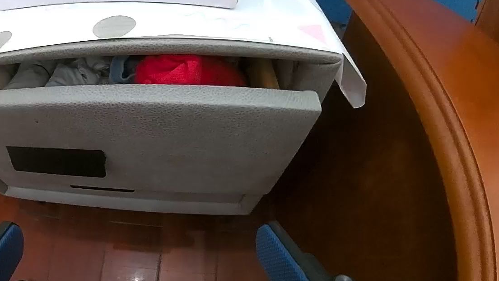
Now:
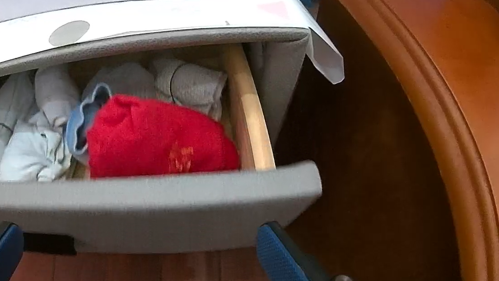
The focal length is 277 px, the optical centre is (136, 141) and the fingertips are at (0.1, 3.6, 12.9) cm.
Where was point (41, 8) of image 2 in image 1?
out of view
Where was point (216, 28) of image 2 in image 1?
[261, 43]
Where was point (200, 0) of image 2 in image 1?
[245, 13]
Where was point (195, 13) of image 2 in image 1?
[240, 26]
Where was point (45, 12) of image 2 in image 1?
[86, 2]
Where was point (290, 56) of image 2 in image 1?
[320, 78]
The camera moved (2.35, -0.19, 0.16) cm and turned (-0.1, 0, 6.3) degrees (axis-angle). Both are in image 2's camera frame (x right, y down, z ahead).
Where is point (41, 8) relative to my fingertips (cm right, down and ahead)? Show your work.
In image 1: out of view, so can't triangulate
Depth ≈ 20.7 cm
Right of the camera ≈ -8.1 cm
Down from the camera ≈ -11.3 cm
Offset = (right, down, depth) − fingertips = (-8.1, -11.3, 20.7) − (0.1, 3.6, 12.9) = (-8.2, -14.9, 7.8) cm
Between the fingers? no
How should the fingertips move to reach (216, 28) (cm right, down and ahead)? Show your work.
In image 1: (261, 43)
Lens distortion: too large to triangulate
Depth ≈ 16.0 cm
Right of the camera ≈ 5.1 cm
Down from the camera ≈ -7.2 cm
Offset = (right, down, depth) − fingertips = (5.1, -7.2, 16.0) − (0.1, 3.6, 12.9) = (5.0, -10.8, 3.1) cm
Between the fingers? no
